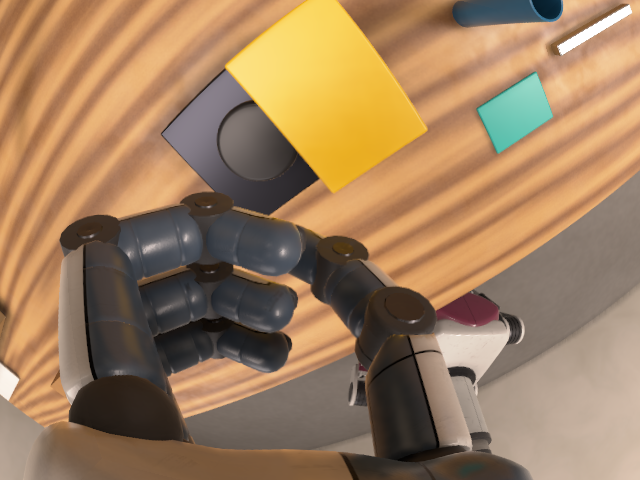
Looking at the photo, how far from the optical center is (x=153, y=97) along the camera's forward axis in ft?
0.92

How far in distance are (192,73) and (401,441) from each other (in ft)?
1.08

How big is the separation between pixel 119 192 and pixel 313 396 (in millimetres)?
1819

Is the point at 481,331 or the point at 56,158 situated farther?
the point at 481,331

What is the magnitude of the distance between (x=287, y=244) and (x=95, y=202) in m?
0.38

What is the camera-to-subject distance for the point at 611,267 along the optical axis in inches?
52.82

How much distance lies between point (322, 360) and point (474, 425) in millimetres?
485

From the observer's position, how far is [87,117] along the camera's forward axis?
28.4 centimetres

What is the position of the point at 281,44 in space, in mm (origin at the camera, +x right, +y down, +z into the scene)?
(-20, -102, 147)

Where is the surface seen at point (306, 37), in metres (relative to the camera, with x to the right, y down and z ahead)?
(-0.007, -0.105, 0.145)

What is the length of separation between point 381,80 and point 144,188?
29.8 cm

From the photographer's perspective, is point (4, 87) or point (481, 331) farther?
point (481, 331)

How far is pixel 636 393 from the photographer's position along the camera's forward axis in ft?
3.45

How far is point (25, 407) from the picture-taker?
2.589ft

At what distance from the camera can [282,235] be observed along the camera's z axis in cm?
8.2

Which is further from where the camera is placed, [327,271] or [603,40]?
[603,40]

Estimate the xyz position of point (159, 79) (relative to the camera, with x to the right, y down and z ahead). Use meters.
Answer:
(-0.162, -0.162, 0.271)

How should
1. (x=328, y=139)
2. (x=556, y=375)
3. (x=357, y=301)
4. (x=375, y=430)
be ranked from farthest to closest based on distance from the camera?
1. (x=556, y=375)
2. (x=328, y=139)
3. (x=357, y=301)
4. (x=375, y=430)

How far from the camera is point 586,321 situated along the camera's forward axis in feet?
5.18

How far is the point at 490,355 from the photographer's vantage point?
773mm

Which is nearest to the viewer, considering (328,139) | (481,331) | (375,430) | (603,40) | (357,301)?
(375,430)

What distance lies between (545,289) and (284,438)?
211.9 cm

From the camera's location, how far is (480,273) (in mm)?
405
